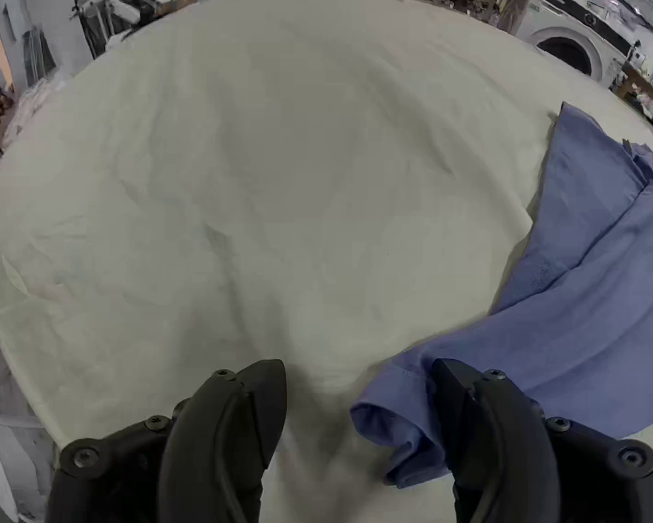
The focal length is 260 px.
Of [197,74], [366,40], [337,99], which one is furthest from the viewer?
[366,40]

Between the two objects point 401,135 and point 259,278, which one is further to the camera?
point 401,135

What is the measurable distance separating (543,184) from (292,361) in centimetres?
21.3

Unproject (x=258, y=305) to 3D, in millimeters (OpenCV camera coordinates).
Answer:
(-31, 20, 116)

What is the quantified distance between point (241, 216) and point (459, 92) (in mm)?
229

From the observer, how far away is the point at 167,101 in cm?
18.5

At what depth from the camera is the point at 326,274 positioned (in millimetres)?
122

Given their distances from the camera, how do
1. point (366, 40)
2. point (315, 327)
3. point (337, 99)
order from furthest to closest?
point (366, 40) > point (337, 99) > point (315, 327)

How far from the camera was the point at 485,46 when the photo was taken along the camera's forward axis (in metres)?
0.295

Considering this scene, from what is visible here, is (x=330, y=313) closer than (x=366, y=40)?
Yes

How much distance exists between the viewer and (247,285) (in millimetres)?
119

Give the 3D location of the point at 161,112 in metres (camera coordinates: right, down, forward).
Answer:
(-0.149, -0.127, 0.178)

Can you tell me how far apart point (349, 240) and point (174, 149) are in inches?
5.55

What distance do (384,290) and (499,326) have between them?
7.6cm

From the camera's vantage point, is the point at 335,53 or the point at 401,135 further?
the point at 335,53

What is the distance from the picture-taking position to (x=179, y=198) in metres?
0.140

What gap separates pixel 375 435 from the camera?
10.6 centimetres

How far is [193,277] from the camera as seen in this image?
0.121 metres

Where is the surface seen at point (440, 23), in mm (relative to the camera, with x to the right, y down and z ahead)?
(201, -446, 321)

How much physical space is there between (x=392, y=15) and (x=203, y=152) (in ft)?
1.417

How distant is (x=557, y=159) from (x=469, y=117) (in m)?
0.105

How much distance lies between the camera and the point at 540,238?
0.410 feet

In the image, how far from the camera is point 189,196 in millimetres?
140
